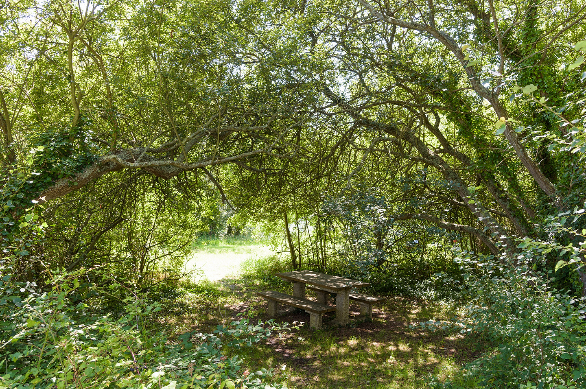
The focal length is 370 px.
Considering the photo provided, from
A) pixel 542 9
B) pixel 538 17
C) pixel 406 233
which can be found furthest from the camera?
pixel 406 233

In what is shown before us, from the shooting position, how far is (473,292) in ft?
12.6

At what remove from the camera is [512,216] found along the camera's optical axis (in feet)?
20.6

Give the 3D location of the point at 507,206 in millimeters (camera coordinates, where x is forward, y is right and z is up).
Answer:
(6340, 3638, -204)

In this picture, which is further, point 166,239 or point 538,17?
point 166,239

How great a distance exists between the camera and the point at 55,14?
4719mm

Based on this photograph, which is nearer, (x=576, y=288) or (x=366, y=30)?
(x=576, y=288)

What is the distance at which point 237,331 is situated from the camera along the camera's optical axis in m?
2.63

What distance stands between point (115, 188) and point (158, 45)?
262cm

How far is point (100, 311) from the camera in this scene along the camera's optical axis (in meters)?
6.22

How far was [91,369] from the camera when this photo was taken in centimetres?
190

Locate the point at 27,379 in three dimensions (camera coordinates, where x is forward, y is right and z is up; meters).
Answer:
(2.50, -1.78, -1.24)

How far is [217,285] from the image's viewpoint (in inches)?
380

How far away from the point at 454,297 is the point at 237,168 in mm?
5182

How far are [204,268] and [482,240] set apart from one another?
8.21 metres

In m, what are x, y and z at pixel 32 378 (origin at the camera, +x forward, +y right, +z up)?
(2.43, -1.70, -1.20)

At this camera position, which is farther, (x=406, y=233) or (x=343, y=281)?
(x=406, y=233)

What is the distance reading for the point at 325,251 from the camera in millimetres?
10273

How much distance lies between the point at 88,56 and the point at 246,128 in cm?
259

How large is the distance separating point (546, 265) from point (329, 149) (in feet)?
12.8

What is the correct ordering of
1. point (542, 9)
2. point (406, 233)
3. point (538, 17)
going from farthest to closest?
point (406, 233)
point (542, 9)
point (538, 17)

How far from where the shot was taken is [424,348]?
17.9 feet

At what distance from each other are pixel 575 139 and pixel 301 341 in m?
4.97
